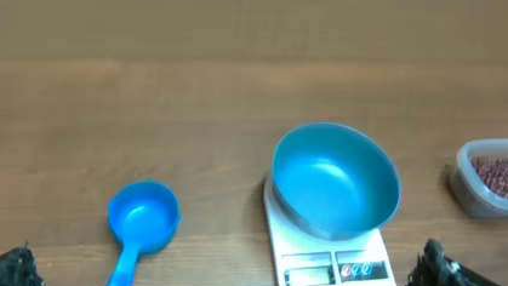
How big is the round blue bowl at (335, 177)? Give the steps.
Actual span ≈ 16.2 cm
Opposite edges: (306, 124), (361, 233)
Apparent span = √((361 − 306)² + (233 − 124)²) = 122 px
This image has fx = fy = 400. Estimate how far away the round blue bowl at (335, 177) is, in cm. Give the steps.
Distance from the camera = focal length × actual span / apparent span = 400 × 16.2 / 122 = 53.1 cm
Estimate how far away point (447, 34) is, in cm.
81.1
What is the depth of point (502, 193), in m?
0.60
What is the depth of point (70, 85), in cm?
68.7
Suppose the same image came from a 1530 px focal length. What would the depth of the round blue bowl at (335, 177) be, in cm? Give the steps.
Distance from the camera = focal length × actual span / apparent span = 1530 × 16.2 / 122 = 203.2 cm
